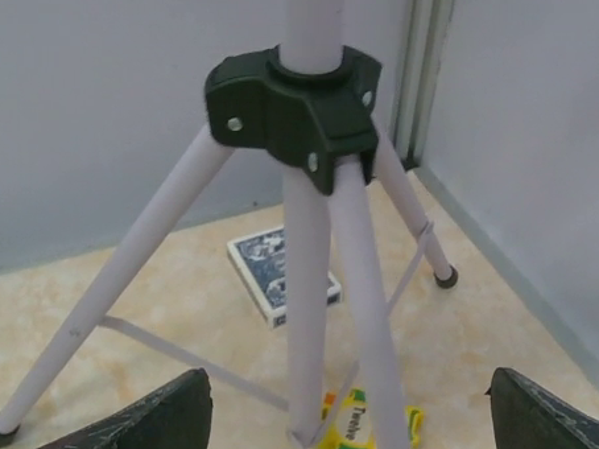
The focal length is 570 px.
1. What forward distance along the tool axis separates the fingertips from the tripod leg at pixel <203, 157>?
8.8 cm
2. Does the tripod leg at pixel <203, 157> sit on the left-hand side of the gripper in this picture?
yes
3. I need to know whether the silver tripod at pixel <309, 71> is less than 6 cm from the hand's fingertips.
no
